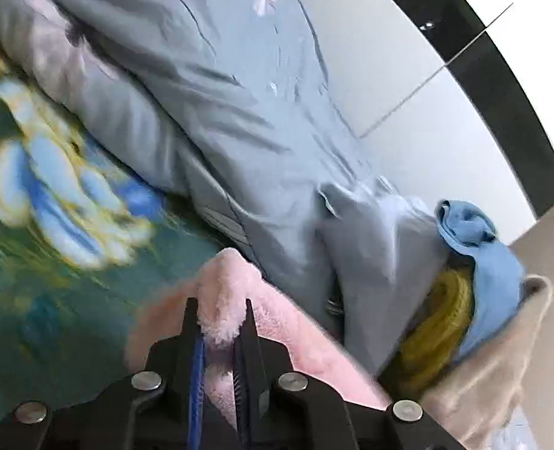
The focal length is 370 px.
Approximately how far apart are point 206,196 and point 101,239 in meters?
0.08

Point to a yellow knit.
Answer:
(437, 316)

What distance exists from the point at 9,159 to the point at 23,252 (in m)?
0.07

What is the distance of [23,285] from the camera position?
6.69 inches

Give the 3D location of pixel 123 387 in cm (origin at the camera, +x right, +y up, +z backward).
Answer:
(-3.2, -3.6, -7.1)

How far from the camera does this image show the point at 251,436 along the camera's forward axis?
0.220ft

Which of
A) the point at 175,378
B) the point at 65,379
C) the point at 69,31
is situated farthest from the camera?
the point at 69,31

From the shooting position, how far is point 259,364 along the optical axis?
0.09 meters

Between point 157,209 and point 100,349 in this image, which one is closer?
point 100,349

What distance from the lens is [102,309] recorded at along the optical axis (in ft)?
0.66

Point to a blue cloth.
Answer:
(479, 255)

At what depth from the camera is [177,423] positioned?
0.07 meters

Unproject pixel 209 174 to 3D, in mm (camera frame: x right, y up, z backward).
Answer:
(-48, 36, -261)

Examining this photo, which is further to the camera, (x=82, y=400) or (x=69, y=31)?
(x=69, y=31)

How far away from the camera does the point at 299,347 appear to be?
0.14 meters

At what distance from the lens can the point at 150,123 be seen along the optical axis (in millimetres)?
250

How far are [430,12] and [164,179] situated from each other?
1.20 metres

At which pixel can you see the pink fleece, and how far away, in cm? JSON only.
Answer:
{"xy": [224, 304], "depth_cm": 11.4}

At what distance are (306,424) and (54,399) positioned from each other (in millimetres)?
150

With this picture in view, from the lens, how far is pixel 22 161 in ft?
0.68

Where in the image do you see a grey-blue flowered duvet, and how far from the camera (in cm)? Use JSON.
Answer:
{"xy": [183, 37], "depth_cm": 23.3}
